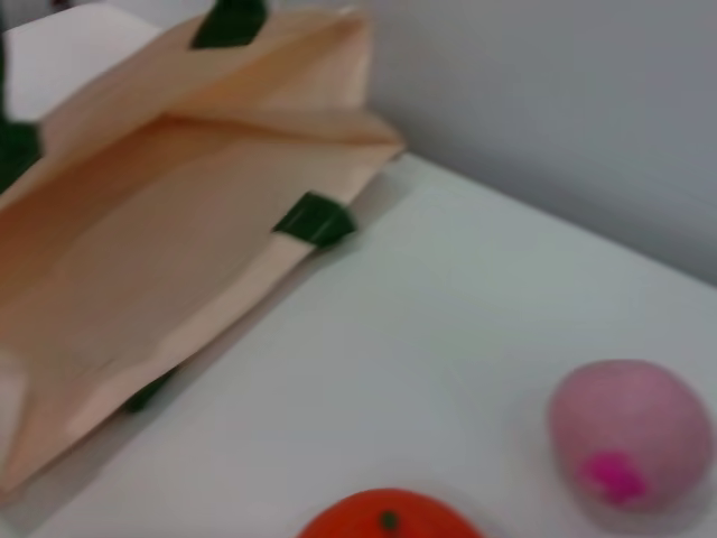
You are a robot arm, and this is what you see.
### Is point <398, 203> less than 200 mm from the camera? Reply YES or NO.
NO

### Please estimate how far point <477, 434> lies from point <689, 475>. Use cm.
Estimated: 9.6 cm.

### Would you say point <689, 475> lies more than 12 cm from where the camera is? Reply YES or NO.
YES

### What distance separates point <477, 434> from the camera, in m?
It's 0.341 m away.

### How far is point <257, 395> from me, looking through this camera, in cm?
Approximately 36.4 cm.

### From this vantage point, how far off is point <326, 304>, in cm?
Depth: 41.2 cm.

